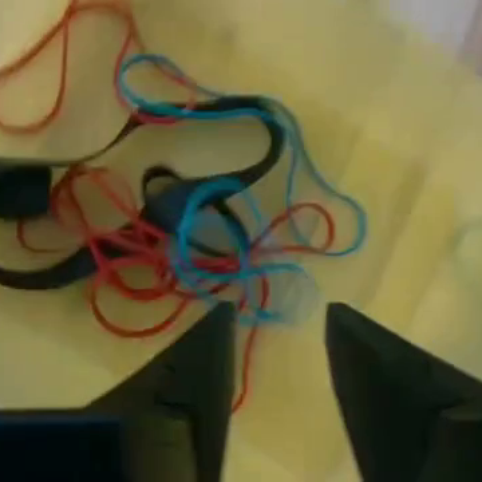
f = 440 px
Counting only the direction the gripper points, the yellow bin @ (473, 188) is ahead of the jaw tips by 5.6 in.
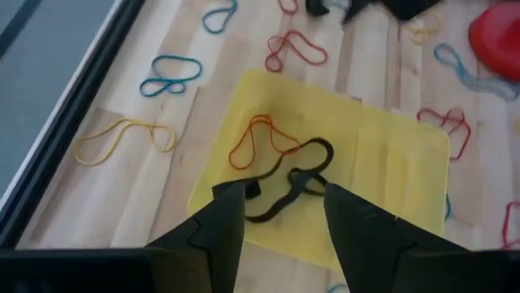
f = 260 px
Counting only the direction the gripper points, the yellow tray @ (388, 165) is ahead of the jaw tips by 8.9 in.
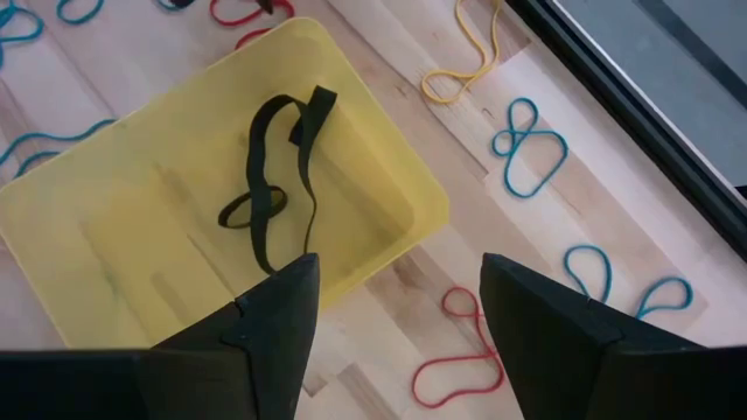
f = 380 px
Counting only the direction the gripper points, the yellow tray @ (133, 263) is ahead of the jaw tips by 6.8 in.
